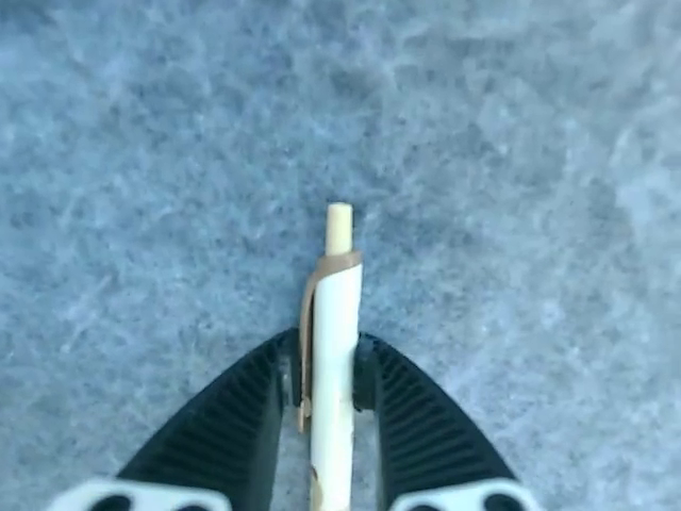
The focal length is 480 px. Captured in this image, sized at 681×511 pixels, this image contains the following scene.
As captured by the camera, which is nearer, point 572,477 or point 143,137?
point 143,137

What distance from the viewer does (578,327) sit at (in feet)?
0.382

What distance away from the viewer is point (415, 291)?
4.51 inches

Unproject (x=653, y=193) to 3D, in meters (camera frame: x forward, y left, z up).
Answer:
(0.108, -0.067, 0.014)

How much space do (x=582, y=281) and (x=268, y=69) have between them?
0.086 meters

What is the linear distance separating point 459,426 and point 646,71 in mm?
83

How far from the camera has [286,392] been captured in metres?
0.110

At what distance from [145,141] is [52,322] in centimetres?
5.2

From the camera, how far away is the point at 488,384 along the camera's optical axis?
4.77 inches

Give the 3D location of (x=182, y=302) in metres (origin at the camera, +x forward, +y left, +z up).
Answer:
(0.117, 0.042, -0.011)

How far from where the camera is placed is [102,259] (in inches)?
4.50

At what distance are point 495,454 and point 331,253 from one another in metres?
0.052

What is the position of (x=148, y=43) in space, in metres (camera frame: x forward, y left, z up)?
(0.101, 0.043, 0.045)

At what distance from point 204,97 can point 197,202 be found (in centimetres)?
2.3

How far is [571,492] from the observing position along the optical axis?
5.12 inches

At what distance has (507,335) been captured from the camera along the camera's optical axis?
0.385ft

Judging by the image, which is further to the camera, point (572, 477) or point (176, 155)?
point (572, 477)

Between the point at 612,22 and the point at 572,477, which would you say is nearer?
the point at 612,22

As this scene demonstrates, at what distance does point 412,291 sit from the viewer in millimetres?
115

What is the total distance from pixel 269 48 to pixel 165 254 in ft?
0.172

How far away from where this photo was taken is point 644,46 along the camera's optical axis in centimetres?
10.0
